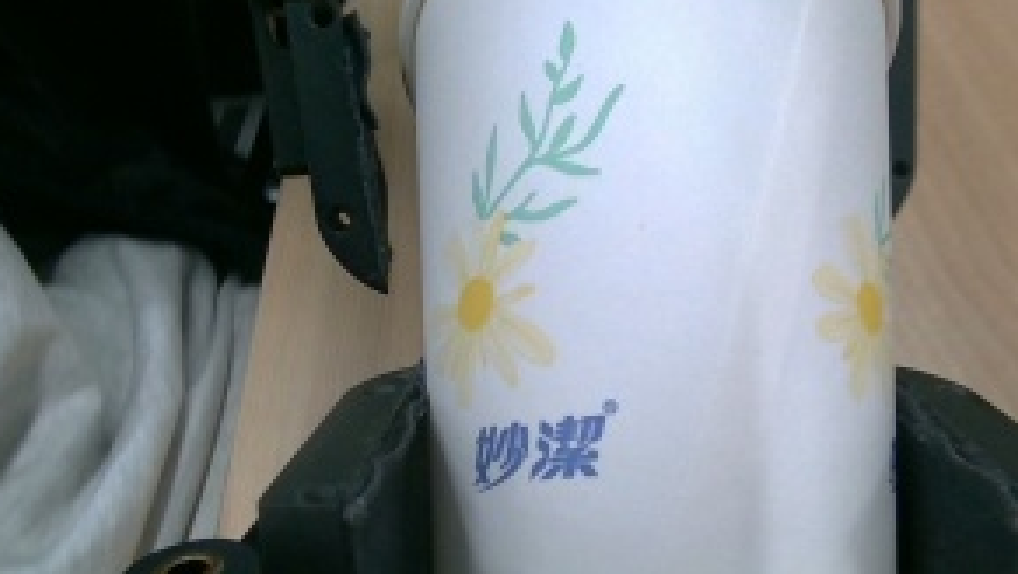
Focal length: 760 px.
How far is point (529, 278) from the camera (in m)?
0.08
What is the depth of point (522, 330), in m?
0.08
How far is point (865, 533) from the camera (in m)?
0.08
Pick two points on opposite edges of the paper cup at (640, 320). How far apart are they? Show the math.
Physical span ≈ 5.1 cm
Edge pixels: (428, 320), (890, 320)
Apparent span = 890 − 428 = 462 px
